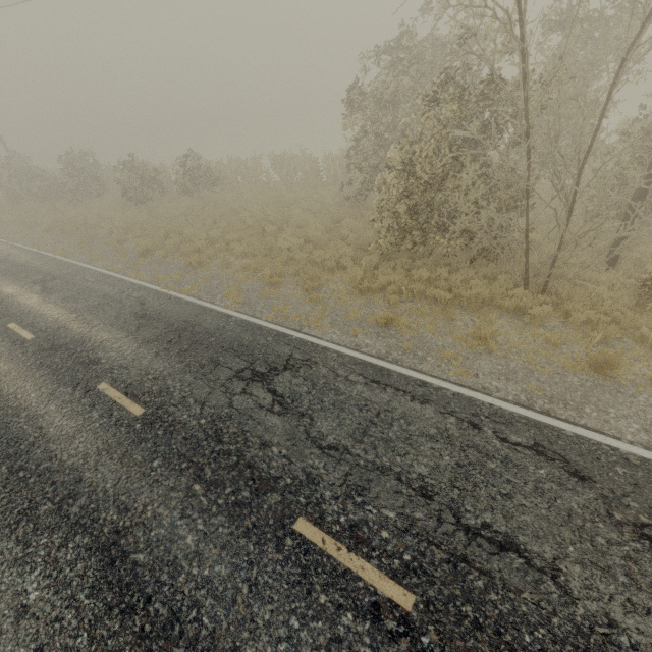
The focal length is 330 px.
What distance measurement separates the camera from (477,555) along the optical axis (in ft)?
13.7

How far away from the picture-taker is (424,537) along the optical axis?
14.4ft

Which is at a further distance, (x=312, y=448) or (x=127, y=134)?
(x=127, y=134)

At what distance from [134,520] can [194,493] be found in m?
0.91

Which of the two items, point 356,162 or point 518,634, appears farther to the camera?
point 356,162

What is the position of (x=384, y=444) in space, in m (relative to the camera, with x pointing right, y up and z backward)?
(1.00, -2.03, -5.58)

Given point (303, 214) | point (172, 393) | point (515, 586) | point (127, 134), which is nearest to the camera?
point (515, 586)

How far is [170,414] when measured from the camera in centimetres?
666

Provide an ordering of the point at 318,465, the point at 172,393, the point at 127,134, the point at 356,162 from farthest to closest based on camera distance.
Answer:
1. the point at 127,134
2. the point at 356,162
3. the point at 172,393
4. the point at 318,465

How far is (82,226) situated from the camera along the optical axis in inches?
758

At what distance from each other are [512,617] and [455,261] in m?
8.72

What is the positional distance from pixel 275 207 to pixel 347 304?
1137 centimetres

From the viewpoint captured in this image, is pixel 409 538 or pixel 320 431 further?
pixel 320 431

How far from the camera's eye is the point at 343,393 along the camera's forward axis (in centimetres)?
662

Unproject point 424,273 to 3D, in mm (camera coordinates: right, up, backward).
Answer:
(2919, 1558, -9680)

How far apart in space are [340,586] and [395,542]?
883 mm

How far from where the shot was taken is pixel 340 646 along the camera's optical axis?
3652 mm

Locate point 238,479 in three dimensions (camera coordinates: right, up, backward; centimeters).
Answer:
(-143, -252, -536)

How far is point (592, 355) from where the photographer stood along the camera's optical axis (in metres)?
6.96

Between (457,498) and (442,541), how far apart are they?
0.65 meters

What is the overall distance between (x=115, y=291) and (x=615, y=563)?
46.0 ft

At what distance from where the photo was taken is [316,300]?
9.89m

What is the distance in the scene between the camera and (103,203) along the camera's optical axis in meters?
22.7
